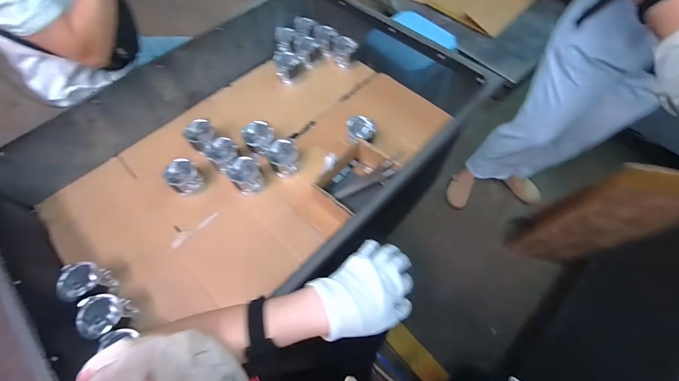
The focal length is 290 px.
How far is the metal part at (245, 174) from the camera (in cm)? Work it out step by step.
Edges: (234, 160), (260, 190)
Real size ≈ 11.1 cm
Size in pixels = √((260 - 234)² + (190 - 160)²) = 40 px
Depth = focal length × real size / size in pixels = 290 × 11.1 / 40 = 80.5 cm
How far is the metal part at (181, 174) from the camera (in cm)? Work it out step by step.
Edges: (173, 160), (193, 192)
Real size ≈ 10.5 cm
Size in pixels = √((193 - 173)² + (192 - 160)²) = 38 px
Depth = focal length × real size / size in pixels = 290 × 10.5 / 38 = 80.1 cm
